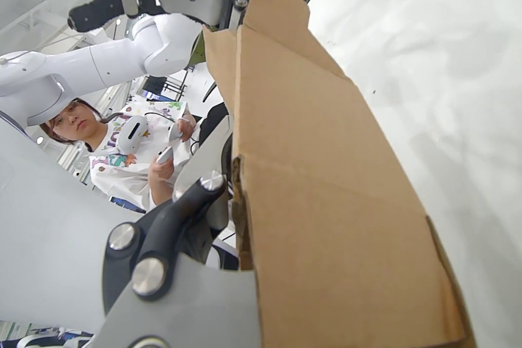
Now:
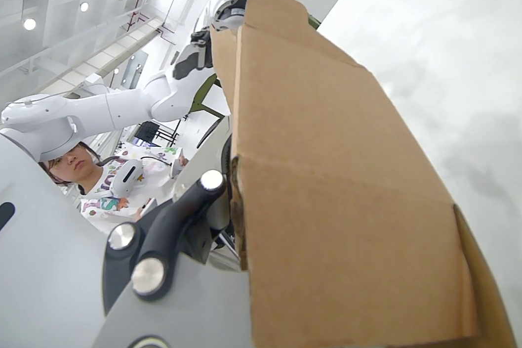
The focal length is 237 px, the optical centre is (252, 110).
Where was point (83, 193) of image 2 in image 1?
[90, 150]
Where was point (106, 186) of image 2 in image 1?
[113, 143]
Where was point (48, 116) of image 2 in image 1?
[27, 76]
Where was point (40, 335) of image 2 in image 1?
[44, 306]
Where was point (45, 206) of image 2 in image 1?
[32, 178]
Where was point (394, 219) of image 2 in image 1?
moved
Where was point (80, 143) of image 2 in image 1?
[79, 101]
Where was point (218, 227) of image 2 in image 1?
on the gripper
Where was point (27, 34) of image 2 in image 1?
out of view
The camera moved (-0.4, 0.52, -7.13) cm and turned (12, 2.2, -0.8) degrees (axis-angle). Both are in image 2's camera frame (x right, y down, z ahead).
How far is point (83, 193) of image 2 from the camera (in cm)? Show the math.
Match in image 1: (90, 150)
Lens distortion: too large to triangulate
Estimated depth ≈ 90.2 cm
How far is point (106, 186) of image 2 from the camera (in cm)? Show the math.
Match in image 1: (113, 143)
Lens distortion: small
Without the rotation = (113, 143) rotated by (-12, -2.2, 0.8) degrees = (92, 195)
Parallax in x = 92 - 106 = -14 px
Pixels from centre = 92 - 252 = -160 px
Depth = (focal length × move right - pixels from centre × move ahead) / parallax = (237 × (-0.4) - (-160) × (-7.13)) / (-14) = (-94.8 - 1140.8) / (-14) = -1235.6 / (-14) = 88.3 cm
